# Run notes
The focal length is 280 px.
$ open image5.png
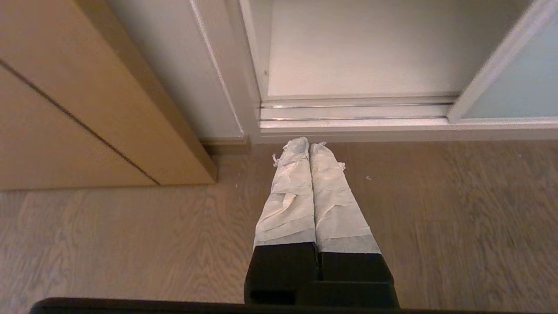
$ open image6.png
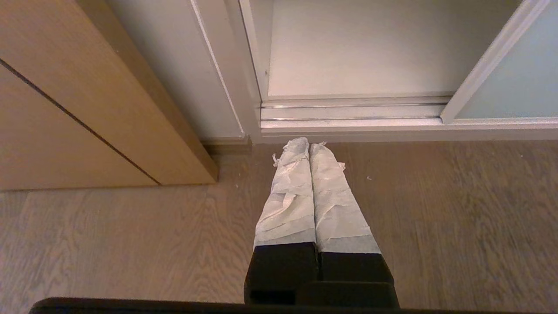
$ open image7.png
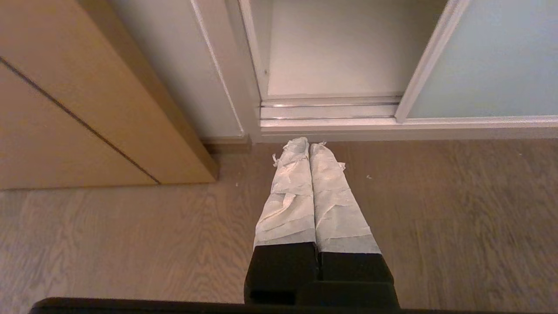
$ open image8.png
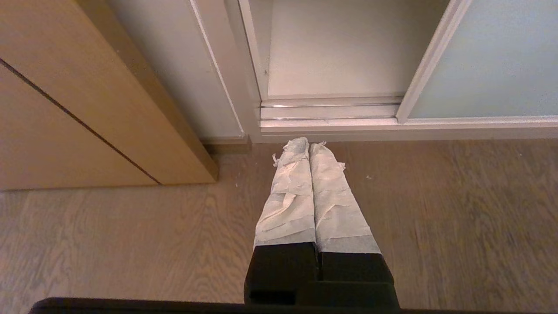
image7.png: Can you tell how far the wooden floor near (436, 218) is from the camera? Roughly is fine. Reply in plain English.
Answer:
0.71 metres, roughly.
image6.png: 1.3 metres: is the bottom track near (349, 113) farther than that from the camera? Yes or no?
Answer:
No
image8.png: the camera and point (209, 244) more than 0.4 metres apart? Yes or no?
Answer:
Yes
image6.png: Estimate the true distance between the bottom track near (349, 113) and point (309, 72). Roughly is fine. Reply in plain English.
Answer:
Straight line: 0.18 metres.
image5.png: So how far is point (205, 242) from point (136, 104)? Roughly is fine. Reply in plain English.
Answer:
0.41 metres
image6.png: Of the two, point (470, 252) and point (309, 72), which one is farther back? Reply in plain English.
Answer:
That would be point (309, 72).
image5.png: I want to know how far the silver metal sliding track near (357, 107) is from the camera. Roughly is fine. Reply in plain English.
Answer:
Around 0.79 metres.
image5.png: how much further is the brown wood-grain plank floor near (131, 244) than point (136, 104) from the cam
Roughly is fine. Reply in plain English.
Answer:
By about 0.29 metres.
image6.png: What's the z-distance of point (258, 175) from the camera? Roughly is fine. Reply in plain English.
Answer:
0.80 metres, roughly.
